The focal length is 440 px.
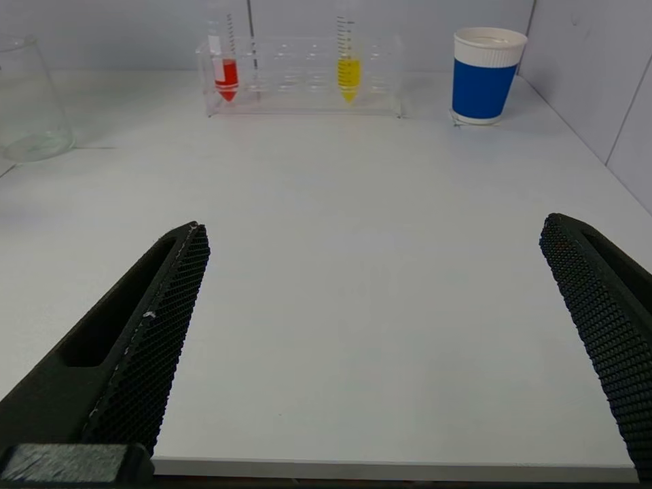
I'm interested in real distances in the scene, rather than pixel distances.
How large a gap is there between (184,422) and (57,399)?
0.576 feet

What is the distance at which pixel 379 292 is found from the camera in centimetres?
30.1

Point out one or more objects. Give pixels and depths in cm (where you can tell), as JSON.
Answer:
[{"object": "yellow tube", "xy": [348, 70], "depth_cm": 50.8}, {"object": "red tube", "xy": [227, 76], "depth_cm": 52.3}, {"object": "glass beaker", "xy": [12, 98]}]

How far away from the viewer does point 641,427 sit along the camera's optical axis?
0.258ft

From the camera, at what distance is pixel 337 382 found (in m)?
0.246

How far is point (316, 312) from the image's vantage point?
11.32 inches

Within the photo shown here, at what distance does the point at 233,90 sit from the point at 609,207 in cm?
42.3

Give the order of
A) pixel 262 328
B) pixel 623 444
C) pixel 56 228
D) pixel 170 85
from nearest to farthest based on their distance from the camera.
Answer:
1. pixel 623 444
2. pixel 262 328
3. pixel 56 228
4. pixel 170 85

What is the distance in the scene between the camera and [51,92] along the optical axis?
1.476 ft

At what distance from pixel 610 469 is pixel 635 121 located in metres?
0.326

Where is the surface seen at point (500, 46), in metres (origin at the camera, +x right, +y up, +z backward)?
(0.180, 0.204, -0.451)

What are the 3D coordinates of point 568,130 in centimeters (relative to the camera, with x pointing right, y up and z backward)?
(28.2, 13.2, -50.3)

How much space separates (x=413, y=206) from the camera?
1.256 ft

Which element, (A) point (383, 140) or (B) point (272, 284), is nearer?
(B) point (272, 284)

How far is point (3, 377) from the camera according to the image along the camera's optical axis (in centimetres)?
25.3

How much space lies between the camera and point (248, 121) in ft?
1.739

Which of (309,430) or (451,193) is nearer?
(309,430)

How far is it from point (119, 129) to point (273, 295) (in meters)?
0.344
